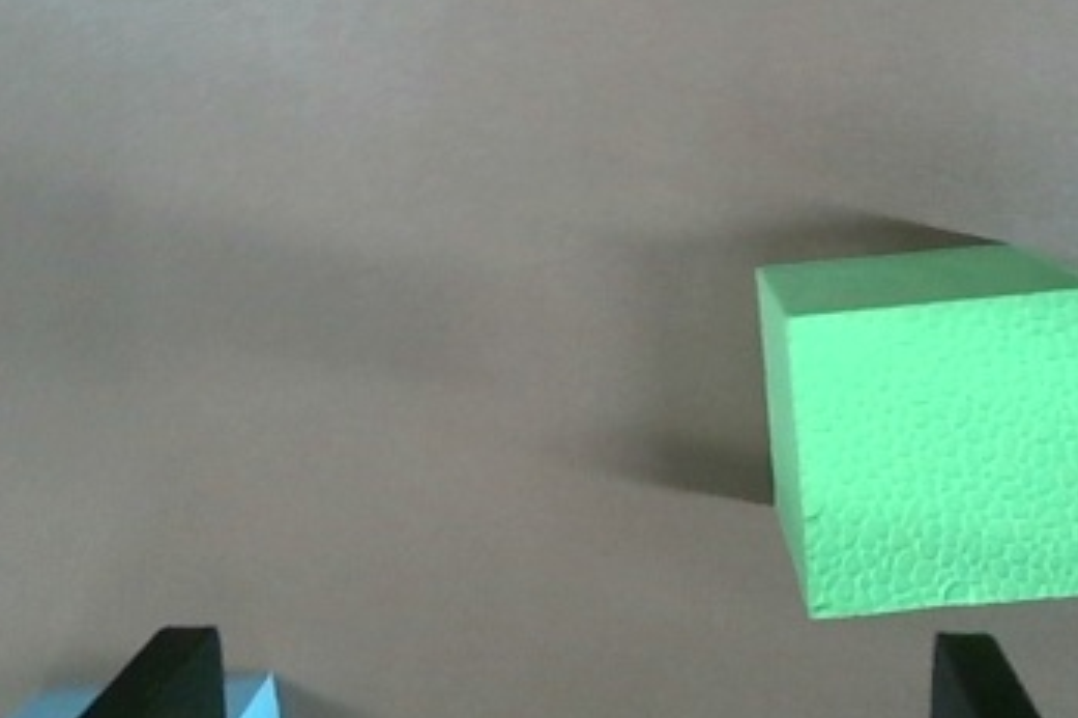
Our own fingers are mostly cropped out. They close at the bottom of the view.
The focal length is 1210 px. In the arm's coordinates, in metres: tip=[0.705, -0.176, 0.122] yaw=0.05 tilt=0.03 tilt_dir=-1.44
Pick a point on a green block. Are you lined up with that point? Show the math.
Green block: pixel (945, 430)
Going straight down, the gripper lands at: (609, 444)
Offset right in the picture ≈ 0.065 m
Offset up in the picture ≈ 0.019 m
Picture right, in the arm's axes = (cos(yaw), sin(yaw)) = (cos(0.05), sin(0.05)) = (0.999, 0.050)
Picture up, in the arm's axes = (-sin(yaw), cos(yaw)) = (-0.050, 0.999)
Move = offset right × picture right + offset up × picture up = 0.065 × (0.999, 0.050) + 0.019 × (-0.050, 0.999) = (0.064, 0.022) m
New position = tip + move = (0.705, -0.176) + (0.064, 0.022) = (0.769, -0.154) m
Distance to move = √(0.064² + 0.022²) = 0.068 m
Lined up (within 0.02 m)? 0.068 ≥ 0.02, so no
